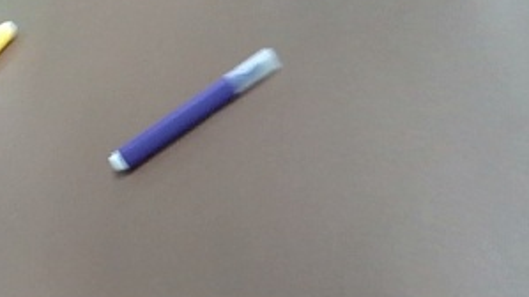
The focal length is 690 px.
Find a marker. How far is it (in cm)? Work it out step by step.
Pixel: (260, 64)
Edges: (113, 167), (275, 54)
Size in the image = sqrt((275 - 113)^2 + (167 - 54)^2) = 198 px
True size: about 13.5 cm
Depth = focal length * true size / size in the image = 690 * 13.5 / 198 = 47.0 cm
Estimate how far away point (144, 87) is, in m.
0.514
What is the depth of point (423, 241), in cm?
35.6
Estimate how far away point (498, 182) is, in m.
0.359
